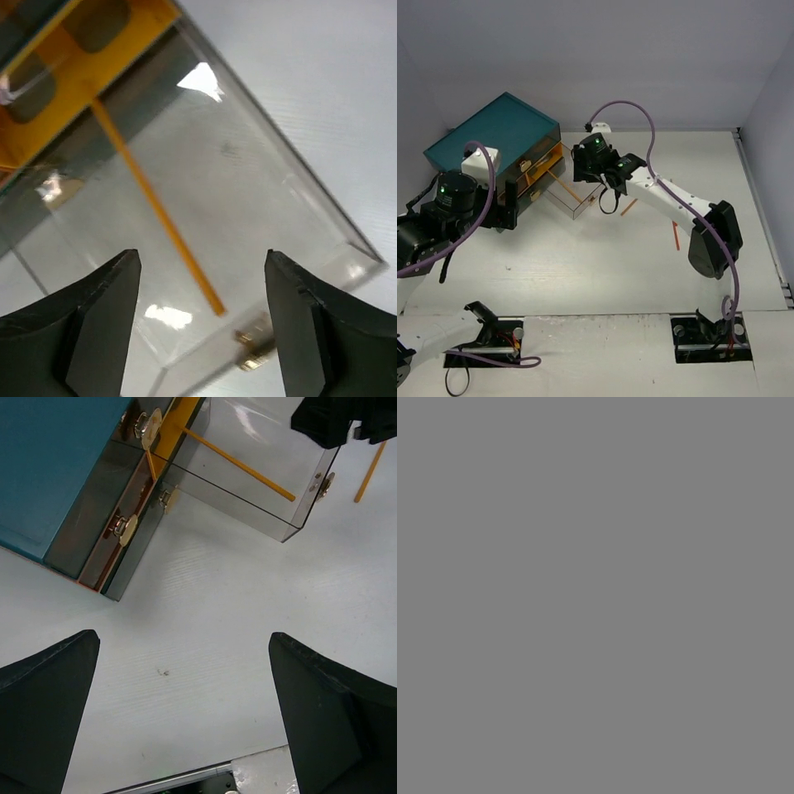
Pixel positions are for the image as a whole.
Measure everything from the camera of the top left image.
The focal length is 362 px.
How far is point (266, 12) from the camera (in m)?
0.314
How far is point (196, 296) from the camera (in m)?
0.323
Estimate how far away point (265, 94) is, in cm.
31.3
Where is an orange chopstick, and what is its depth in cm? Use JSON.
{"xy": [156, 209], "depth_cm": 33.3}
